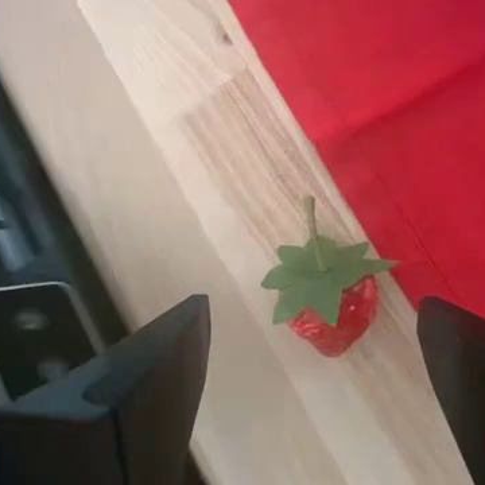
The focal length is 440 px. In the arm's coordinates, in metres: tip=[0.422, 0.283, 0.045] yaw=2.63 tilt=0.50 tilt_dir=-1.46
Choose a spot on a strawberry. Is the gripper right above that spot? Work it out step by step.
Strawberry: at (321, 278)
Going straight down, the gripper lands at: (339, 305)
Gap right in the image: about -0.006 m
Gap up in the image: about 0.007 m
Image right, in the arm's axes = (cos(yaw), sin(yaw)) = (cos(2.63), sin(2.63)) = (-0.872, 0.490)
Image up, in the arm's axes = (-sin(yaw), cos(yaw)) = (-0.490, -0.872)
Move = gap right * image right + gap up * image up = -0.006 * (-0.872, 0.490) + 0.007 * (-0.490, -0.872) = (0.002, -0.009) m
Target = tip + move = (0.422, 0.283) + (0.002, -0.009) = (0.424, 0.274) m
Distance to move = sqrt(0.002^2 + (-0.009)^2) = 0.009 m
Lined up (within 0.02 m)? 0.009 < 0.02, so yes
